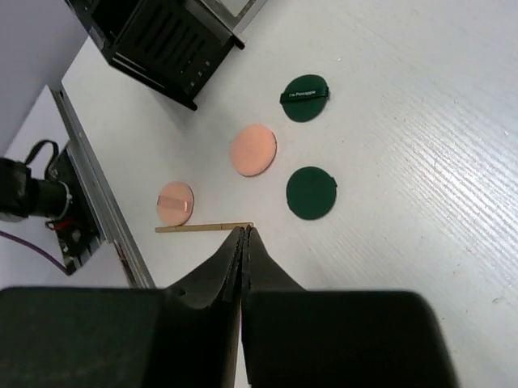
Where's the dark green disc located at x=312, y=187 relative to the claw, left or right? Right
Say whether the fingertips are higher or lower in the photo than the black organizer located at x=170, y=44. Lower
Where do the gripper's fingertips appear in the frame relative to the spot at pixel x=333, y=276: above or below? Above
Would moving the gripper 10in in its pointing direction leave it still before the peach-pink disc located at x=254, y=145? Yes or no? No
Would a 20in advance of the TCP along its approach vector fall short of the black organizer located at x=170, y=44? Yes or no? No
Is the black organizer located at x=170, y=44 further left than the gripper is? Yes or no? Yes
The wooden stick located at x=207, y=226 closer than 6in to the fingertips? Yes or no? No
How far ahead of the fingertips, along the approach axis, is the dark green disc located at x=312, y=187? 5.0in
